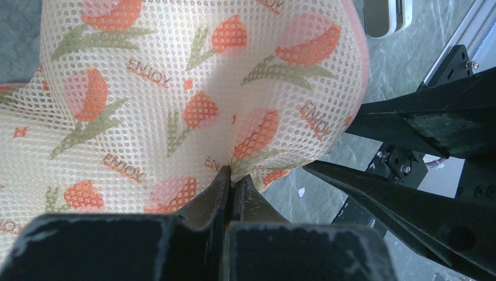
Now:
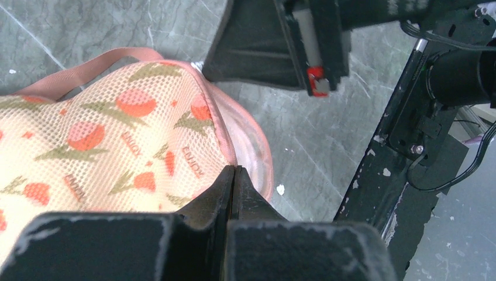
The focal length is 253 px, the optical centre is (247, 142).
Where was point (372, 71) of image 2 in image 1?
[393, 94]
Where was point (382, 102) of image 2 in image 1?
hidden
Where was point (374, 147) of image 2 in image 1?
[375, 162]
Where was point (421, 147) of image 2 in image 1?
[409, 168]
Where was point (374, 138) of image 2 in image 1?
[378, 154]
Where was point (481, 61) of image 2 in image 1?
moved
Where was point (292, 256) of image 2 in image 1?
on the gripper
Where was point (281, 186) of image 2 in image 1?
[303, 188]
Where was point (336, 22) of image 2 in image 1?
moved
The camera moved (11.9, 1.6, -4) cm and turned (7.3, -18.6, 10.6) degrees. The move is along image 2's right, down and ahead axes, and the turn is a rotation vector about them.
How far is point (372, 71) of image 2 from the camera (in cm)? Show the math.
Same point in image 1: (393, 94)
Lens distortion: small
With the camera's turn undone = (393, 94) rotated by (-7.3, 18.6, -10.6) degrees = (513, 76)
Shift in x = 513 - 372 = 141 px
Pixels from centre = 513 - 247 = 266 px
Depth = (focal length × move right - pixels from centre × move ahead) / shift = (253 × 11.9 - 266 × (-4)) / 141 = (3010.7 - (-1064)) / 141 = 4074.7 / 141 = 28.9 cm
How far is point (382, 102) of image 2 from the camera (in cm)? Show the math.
Same point in image 1: hidden, so can't triangulate
Depth ≈ 29.1 cm
